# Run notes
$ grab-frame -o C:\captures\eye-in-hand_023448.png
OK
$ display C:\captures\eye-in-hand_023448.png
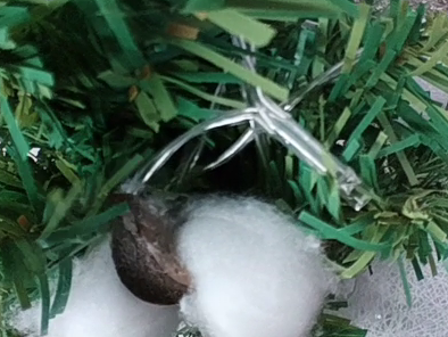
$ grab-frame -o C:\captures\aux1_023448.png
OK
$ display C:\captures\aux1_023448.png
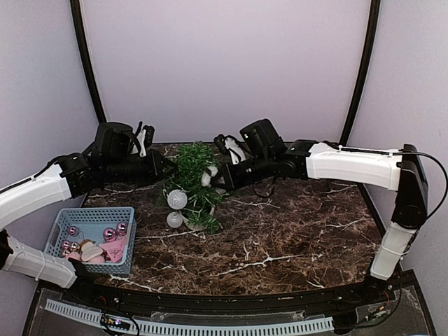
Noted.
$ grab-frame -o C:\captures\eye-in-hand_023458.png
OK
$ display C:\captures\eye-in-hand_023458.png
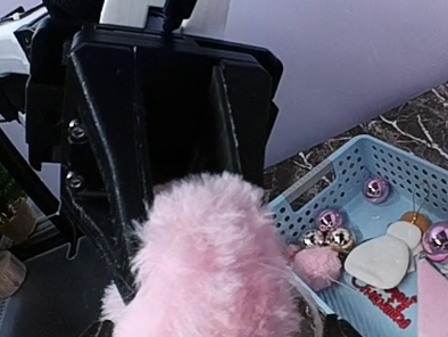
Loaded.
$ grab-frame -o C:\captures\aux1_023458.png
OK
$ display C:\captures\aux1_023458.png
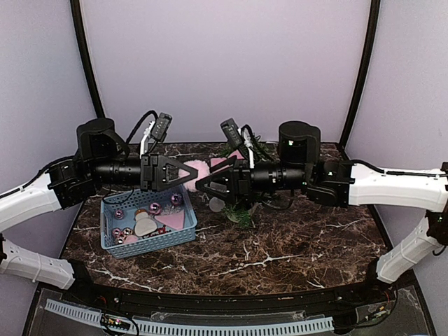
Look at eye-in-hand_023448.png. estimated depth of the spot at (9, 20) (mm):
54
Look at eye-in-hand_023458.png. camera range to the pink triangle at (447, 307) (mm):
349
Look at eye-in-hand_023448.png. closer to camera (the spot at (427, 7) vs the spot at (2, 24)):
spot at (2, 24)
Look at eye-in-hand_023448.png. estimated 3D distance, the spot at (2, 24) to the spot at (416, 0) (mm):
345
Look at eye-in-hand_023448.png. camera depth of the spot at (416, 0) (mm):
297
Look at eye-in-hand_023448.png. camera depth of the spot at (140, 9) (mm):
61
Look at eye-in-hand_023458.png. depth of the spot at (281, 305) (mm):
72
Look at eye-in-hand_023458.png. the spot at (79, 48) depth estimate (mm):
112
